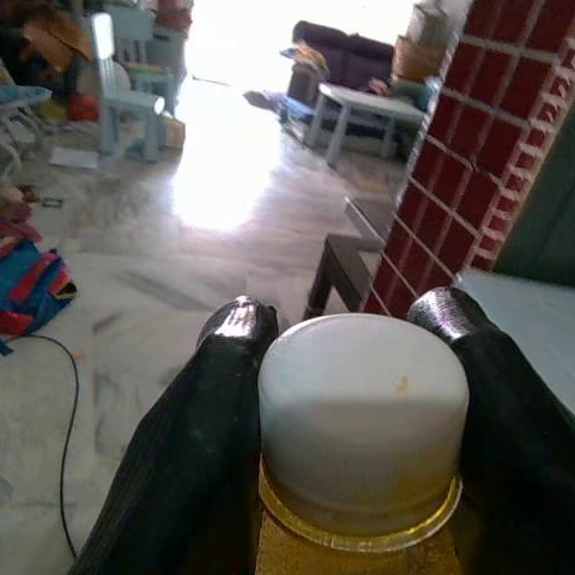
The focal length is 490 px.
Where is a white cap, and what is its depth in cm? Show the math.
Location: (363, 394)
Edges: (363, 314), (363, 534)
Size in the image = 534 - 314 = 220 px
Real size ≈ 3.0 cm
Depth = focal length × real size / size in the image = 490 × 3.0 / 220 = 6.7 cm
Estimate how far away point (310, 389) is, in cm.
6.3
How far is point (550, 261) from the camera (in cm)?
44.3
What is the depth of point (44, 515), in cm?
83.5
